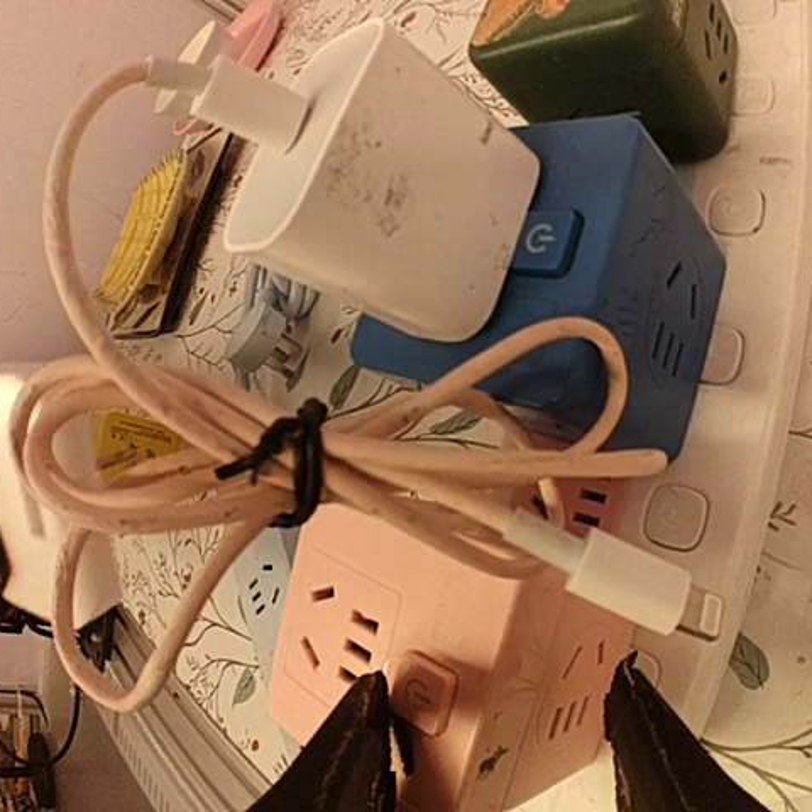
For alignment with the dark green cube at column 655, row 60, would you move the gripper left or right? Right
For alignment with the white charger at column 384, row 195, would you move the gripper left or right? Left
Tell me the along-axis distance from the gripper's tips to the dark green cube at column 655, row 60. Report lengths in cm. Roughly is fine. 7 centimetres
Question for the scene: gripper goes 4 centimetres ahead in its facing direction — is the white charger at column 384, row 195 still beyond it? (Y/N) N
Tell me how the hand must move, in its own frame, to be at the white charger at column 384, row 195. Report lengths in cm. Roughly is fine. Left: 2 centimetres, up: 8 centimetres, forward: 2 centimetres
